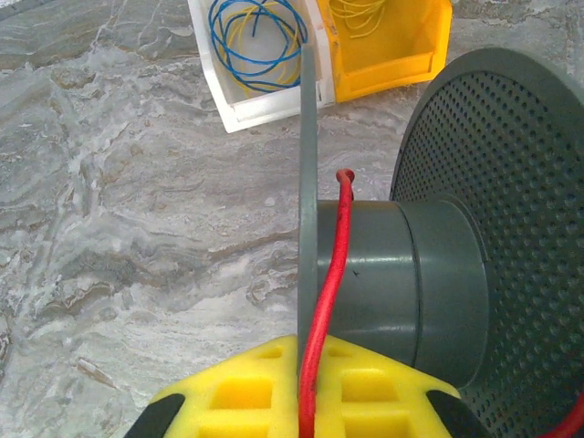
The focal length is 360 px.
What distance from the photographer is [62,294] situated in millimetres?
392

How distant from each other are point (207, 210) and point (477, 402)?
1.077ft

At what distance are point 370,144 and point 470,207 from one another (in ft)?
0.931

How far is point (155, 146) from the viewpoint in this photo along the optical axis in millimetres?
412

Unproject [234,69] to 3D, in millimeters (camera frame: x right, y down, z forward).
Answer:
(-66, -158, 375)

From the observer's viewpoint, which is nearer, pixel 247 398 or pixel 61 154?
pixel 247 398

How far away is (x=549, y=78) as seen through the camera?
0.312ft

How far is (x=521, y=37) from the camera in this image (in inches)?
16.41

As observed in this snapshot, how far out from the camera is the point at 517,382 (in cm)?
10.7

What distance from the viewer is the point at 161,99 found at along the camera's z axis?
16.50 inches

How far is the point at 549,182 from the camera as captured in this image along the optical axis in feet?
0.320

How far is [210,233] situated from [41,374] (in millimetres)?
236

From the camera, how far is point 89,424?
14.72 inches

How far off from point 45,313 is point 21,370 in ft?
0.207

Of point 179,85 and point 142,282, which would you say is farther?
point 179,85

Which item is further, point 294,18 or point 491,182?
point 294,18

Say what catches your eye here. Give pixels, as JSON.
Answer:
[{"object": "red cable", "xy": [328, 282]}]

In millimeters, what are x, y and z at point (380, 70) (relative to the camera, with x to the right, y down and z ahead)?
(88, -154, 370)
